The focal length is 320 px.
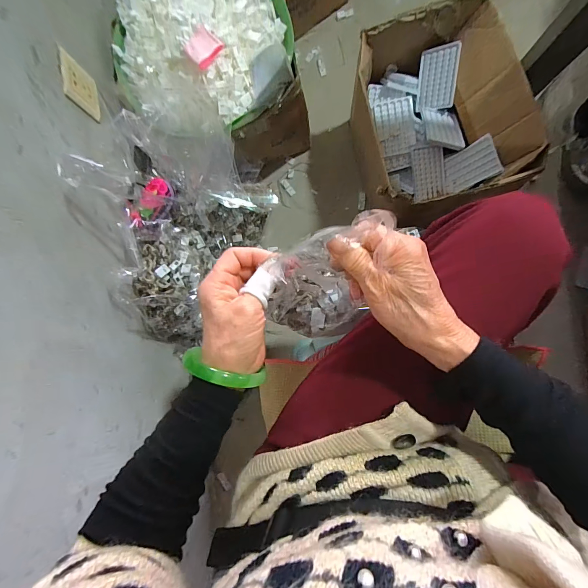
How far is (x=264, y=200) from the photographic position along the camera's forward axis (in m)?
0.934

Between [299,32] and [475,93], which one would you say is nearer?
[475,93]

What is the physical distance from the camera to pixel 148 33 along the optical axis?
69.1 cm

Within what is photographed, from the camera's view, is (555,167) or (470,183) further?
(555,167)

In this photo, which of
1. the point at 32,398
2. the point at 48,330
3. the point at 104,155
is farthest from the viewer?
the point at 104,155

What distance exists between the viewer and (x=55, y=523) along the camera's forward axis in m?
0.417

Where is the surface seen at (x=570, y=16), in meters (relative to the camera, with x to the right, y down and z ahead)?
(0.509, -0.508, 0.588)

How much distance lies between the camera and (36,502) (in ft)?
1.315

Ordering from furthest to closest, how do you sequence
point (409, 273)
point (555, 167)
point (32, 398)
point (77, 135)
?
point (555, 167), point (77, 135), point (32, 398), point (409, 273)

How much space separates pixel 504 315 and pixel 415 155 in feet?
1.953

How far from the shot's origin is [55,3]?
0.627 meters

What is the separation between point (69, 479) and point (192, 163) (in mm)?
588

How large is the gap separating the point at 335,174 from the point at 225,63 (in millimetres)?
437

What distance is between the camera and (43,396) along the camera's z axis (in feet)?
1.440

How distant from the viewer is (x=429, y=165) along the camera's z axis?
0.774 metres

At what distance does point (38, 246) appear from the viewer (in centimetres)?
47.7

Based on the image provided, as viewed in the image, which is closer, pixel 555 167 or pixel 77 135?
pixel 77 135

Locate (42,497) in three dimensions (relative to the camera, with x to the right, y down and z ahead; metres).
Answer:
(-0.322, 0.263, 0.409)

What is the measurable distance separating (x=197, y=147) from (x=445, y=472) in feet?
2.281

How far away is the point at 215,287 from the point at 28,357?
34.2cm

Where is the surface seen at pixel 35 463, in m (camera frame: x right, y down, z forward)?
(-0.330, 0.219, 0.409)

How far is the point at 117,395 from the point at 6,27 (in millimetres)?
592

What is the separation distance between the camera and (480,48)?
0.719m
